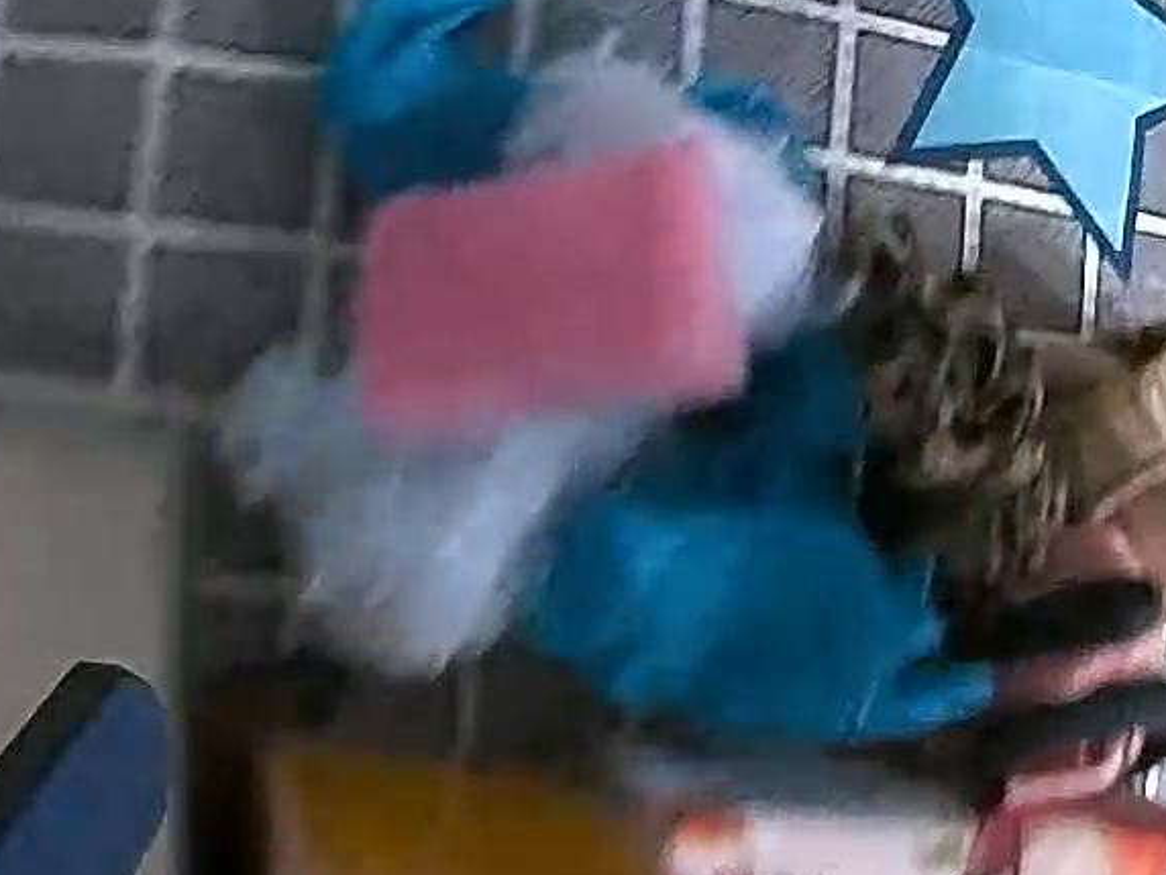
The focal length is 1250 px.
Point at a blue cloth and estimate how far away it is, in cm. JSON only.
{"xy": [716, 588], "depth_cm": 23.8}
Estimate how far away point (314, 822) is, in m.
0.20
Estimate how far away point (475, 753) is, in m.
0.28
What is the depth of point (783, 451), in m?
0.27
